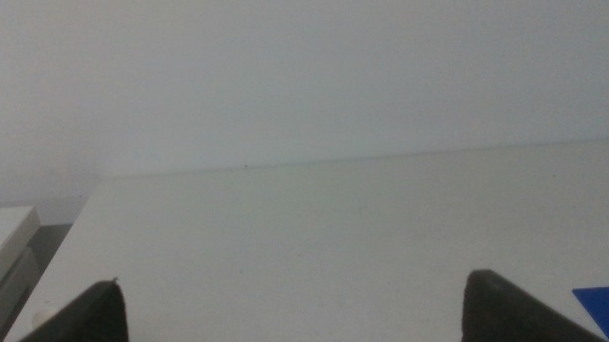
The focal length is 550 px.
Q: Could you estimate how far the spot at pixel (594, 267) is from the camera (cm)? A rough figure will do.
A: around 44 centimetres
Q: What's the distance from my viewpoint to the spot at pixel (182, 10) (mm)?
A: around 567 millimetres
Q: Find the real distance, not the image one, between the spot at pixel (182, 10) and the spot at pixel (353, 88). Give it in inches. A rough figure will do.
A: around 8 inches
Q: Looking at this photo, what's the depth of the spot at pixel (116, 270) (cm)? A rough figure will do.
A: around 47 centimetres
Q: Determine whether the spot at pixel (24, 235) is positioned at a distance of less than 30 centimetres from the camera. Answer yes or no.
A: no
